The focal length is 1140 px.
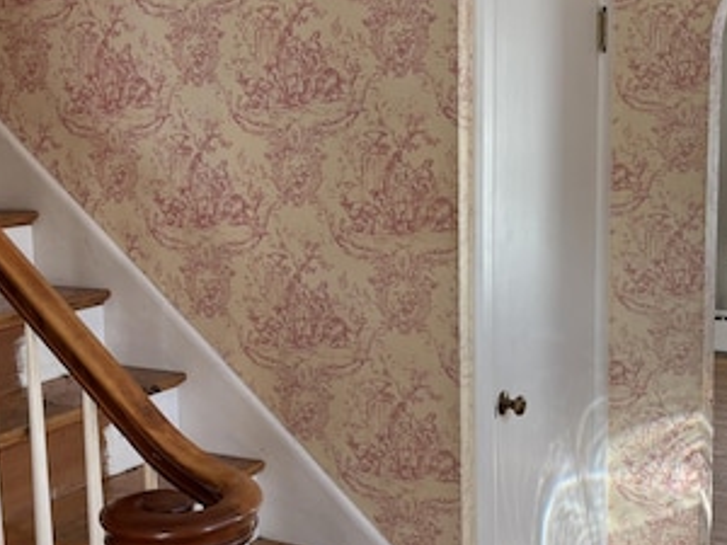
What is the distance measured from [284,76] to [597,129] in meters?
0.99

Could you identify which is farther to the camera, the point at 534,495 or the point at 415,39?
the point at 534,495

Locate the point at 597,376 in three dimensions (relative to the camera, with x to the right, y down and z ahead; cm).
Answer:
(65, 29, 319)

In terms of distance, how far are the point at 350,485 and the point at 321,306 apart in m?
0.41

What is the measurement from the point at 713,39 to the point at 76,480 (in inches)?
75.9

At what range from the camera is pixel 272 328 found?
8.48ft

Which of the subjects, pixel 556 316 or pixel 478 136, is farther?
pixel 556 316

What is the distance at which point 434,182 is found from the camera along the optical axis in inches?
92.5

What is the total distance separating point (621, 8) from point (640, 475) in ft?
4.24

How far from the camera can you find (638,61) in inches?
122

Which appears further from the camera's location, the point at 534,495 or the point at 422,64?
the point at 534,495

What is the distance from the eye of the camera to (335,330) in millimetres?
2508

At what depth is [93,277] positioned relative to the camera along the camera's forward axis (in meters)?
2.80

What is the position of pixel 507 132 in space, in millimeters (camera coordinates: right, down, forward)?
(318, -311, 2559)

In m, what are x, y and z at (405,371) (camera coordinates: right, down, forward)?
(0.09, 0.21, 2.44)

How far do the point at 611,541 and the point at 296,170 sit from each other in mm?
1558

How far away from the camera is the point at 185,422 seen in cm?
269

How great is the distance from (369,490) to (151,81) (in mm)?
1065

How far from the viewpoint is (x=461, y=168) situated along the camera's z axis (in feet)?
7.69

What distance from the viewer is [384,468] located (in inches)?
98.7

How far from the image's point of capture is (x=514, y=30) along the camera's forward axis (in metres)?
2.57
